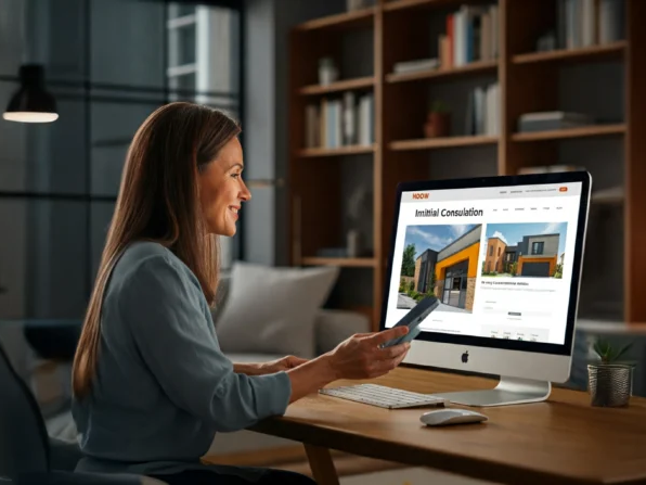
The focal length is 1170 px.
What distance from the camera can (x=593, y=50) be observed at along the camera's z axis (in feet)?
14.7

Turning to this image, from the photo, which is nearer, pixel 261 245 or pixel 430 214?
pixel 430 214

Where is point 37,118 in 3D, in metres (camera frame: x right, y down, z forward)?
(-1.35, -0.59, 5.63)

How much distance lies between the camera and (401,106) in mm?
5696

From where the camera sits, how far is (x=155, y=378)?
1.87 m

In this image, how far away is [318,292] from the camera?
526cm

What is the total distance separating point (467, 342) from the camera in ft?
7.38

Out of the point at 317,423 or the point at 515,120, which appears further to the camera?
the point at 515,120

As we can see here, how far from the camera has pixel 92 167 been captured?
583cm

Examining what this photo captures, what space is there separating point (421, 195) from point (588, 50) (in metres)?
2.32

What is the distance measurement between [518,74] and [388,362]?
3129 mm

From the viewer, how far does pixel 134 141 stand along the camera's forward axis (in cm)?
199

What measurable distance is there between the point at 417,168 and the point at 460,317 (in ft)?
11.6

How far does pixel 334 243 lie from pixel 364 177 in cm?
42

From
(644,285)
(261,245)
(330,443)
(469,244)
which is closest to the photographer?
(330,443)

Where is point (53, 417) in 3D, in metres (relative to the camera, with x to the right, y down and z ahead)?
(-1.06, 0.69, 4.68)

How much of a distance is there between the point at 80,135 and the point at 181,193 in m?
3.96

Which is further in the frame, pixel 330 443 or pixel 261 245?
pixel 261 245

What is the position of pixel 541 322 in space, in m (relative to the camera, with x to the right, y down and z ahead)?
(0.39, 0.14, 2.10)

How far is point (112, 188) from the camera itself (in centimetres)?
590

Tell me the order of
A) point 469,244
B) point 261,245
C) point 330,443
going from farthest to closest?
1. point 261,245
2. point 469,244
3. point 330,443

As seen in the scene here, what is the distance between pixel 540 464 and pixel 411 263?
0.95 meters

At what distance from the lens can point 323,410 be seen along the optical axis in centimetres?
203
